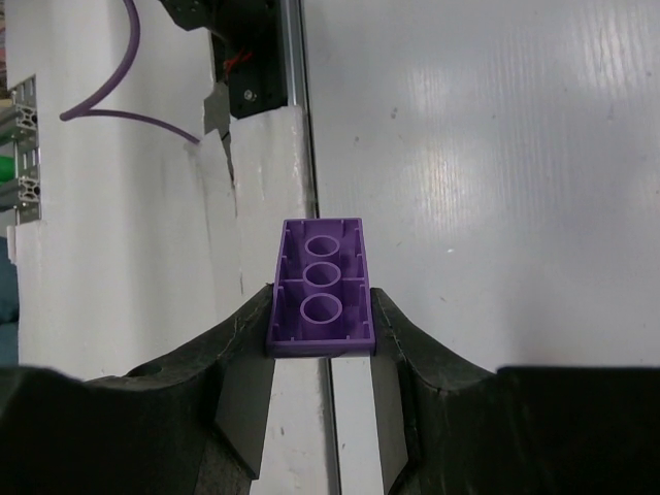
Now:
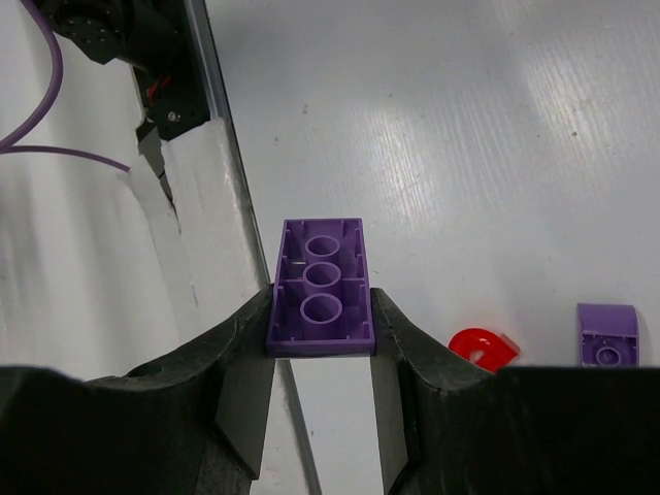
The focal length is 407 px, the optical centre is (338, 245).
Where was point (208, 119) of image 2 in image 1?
[285, 104]
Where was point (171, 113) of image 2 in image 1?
[248, 92]
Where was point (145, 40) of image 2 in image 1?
[236, 14]
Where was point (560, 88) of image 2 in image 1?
out of view
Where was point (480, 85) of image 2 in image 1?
[596, 122]
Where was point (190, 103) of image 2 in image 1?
[269, 84]
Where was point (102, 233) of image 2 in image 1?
[154, 200]
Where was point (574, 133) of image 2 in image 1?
out of view
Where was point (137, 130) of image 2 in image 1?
[205, 101]
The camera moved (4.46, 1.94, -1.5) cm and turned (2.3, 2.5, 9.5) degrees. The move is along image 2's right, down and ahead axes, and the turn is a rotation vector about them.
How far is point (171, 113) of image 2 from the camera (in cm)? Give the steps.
Match in image 1: (248, 92)
Lens distortion: small
Without the rotation = (248, 92) rotated by (-2.3, -2.5, -9.5) degrees = (208, 127)
Shift in x = 208 - 171 = 37 px
Pixels from centre = 208 - 338 = -130 px
Depth = (focal length * move right - pixels from centre * move ahead) / shift = (407 * 4.46 - (-130) * (-1.5)) / 37 = (1815.22 - 195) / 37 = 1620.22 / 37 = 43.8 cm
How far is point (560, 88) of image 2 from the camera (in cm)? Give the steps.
Match in image 1: out of view, so can't triangulate
Depth by eye: about 28.1 cm
